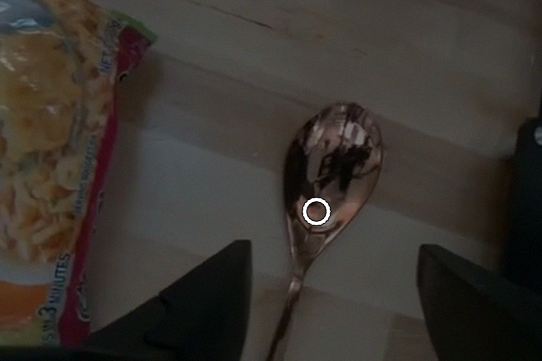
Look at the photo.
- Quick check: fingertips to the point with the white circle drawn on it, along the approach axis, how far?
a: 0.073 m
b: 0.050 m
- a
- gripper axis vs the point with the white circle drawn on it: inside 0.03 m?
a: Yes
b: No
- a
